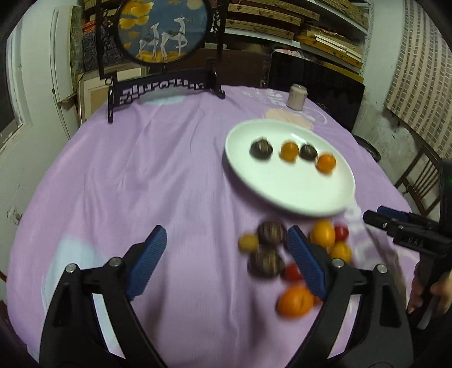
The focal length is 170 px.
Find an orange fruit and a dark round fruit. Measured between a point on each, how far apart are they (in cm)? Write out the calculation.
Orange fruit: at (295, 302), depth ≈ 13.1 cm
Dark round fruit: at (261, 150), depth ≈ 29.8 cm
Difference across the image ≈ 17.3 cm
Depth difference = 29.8 − 13.1 = 16.7 cm
Straight-line distance = √(difference across the image² + depth difference²) = √(17.3² + 16.7²) = 24.0 cm
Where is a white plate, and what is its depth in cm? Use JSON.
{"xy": [295, 187], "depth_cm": 27.4}
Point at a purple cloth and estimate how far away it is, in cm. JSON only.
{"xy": [146, 170], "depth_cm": 26.5}
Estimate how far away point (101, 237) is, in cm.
17.2
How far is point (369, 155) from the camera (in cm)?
39.3
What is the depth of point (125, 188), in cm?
23.6
